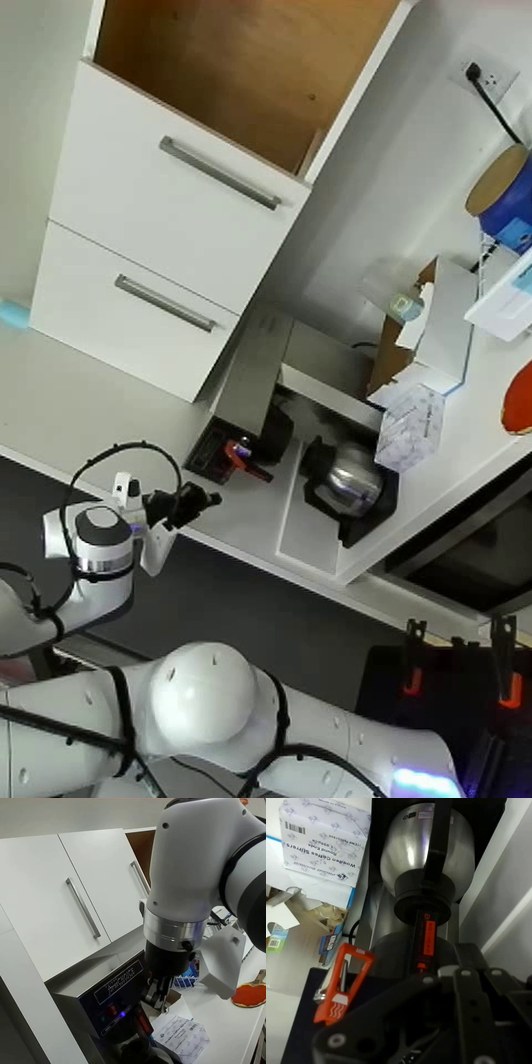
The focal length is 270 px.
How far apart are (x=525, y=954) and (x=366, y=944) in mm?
297

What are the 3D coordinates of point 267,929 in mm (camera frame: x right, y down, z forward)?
(-325, -2, 694)

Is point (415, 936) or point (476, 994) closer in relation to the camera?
point (476, 994)

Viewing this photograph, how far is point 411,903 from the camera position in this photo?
15.97 inches

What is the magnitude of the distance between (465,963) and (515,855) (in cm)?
39.8

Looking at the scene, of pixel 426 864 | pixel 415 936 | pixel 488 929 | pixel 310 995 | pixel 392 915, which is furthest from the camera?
pixel 488 929

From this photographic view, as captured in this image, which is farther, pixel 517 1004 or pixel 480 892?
pixel 480 892

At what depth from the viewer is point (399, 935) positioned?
1.111 ft

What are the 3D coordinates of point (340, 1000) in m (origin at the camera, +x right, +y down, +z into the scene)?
(-0.042, 0.050, 0.198)

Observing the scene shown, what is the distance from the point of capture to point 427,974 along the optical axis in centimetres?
12.2

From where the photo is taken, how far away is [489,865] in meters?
0.559

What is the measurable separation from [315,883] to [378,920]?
0.163m

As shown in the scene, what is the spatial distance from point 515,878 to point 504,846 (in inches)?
3.66

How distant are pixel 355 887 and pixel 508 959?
0.338 m

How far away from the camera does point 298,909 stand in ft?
2.312

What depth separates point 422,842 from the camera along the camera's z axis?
0.416 meters

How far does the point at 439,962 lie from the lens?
333 mm

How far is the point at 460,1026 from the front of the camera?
84 mm

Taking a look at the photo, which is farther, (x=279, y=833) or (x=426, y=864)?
(x=279, y=833)

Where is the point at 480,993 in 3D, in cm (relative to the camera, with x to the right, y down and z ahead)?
(3.1, 2.4, 10.3)

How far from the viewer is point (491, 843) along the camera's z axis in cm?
51.9

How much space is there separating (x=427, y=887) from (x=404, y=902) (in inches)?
1.59

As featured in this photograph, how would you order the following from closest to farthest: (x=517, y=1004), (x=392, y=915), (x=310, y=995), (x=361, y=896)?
(x=517, y=1004), (x=310, y=995), (x=392, y=915), (x=361, y=896)
